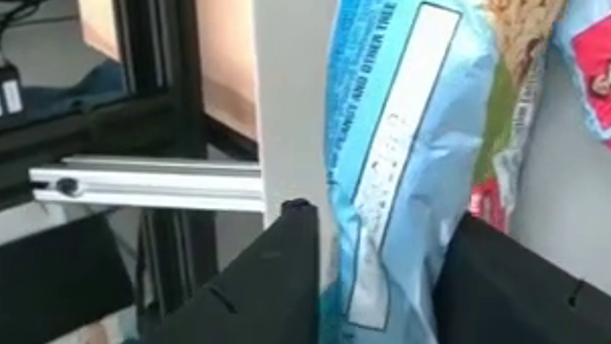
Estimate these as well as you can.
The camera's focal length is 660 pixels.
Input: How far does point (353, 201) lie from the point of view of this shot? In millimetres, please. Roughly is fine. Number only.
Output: 89
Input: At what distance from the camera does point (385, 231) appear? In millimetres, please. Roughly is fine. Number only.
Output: 87
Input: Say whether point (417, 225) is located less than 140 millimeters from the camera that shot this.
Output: yes
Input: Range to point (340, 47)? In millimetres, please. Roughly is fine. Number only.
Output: 94
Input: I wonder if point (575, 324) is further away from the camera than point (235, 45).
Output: no
